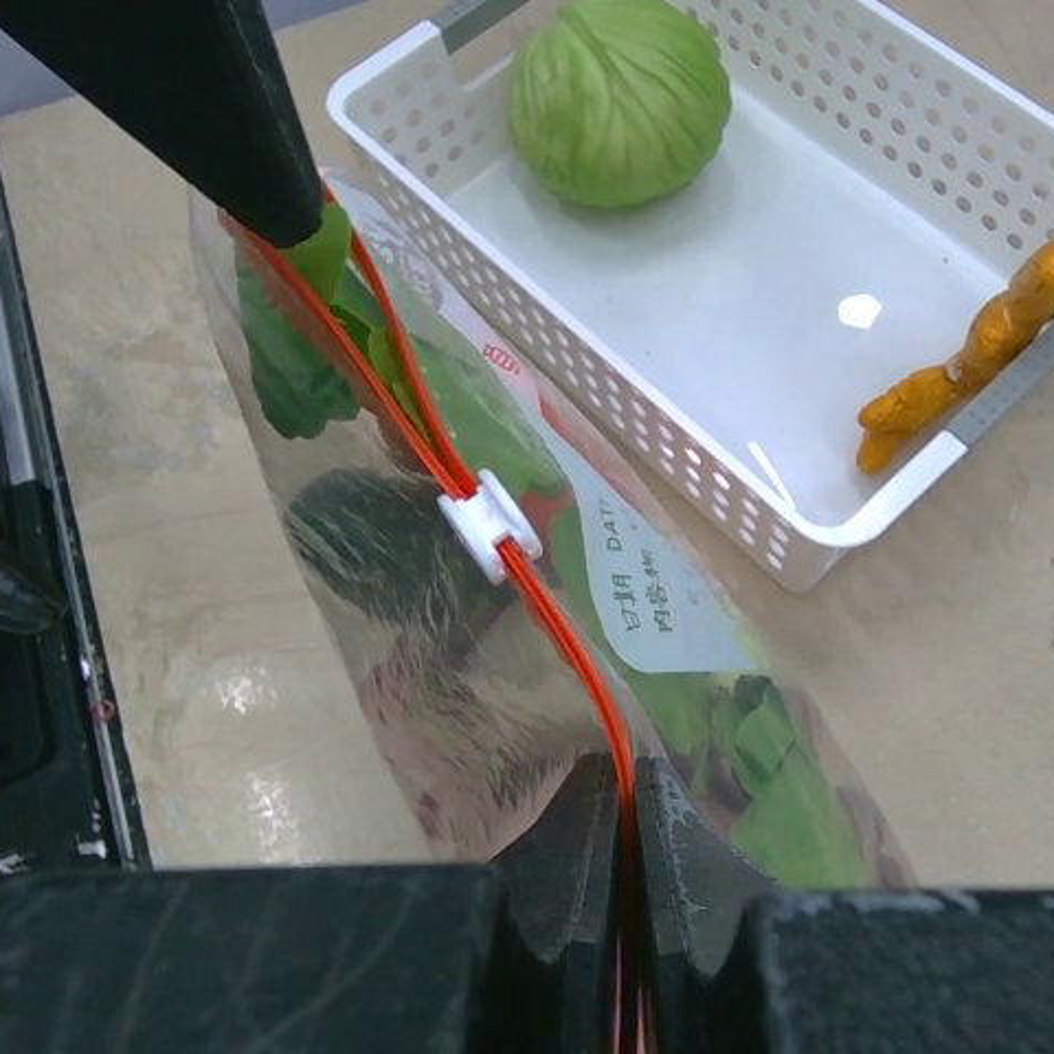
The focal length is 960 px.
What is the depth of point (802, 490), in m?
0.412
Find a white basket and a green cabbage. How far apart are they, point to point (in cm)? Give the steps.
White basket: at (732, 308), depth ~ 44.9 cm
Green cabbage: at (622, 77), depth ~ 39.8 cm
Gap across the image ~ 9.9 cm
Depth gap = 44.9 - 39.8 = 5.1 cm
Straight-line distance = sqrt(gap across the image**2 + depth gap**2) = sqrt(9.9**2 + 5.1**2) = 11.1 cm
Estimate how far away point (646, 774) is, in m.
0.128
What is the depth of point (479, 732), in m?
0.176
